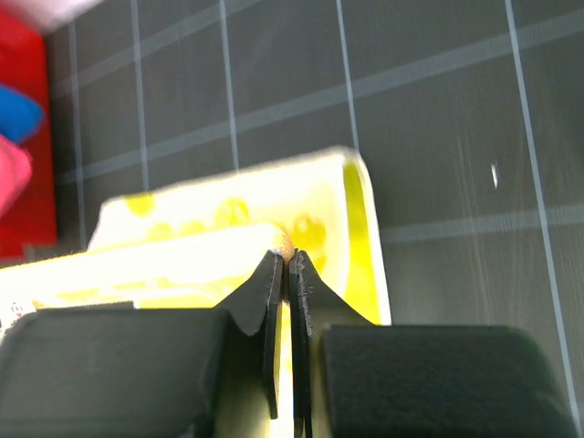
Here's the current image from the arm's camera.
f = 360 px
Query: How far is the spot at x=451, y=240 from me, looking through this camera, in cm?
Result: 22.5 centimetres
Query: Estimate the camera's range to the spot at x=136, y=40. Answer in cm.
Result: 36.1 centimetres
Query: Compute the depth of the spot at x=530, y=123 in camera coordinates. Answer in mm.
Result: 207 millimetres
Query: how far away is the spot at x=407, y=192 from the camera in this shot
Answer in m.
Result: 0.238 metres
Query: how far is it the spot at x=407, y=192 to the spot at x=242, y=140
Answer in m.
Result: 0.142 metres
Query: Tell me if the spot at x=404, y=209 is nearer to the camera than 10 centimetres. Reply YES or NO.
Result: NO
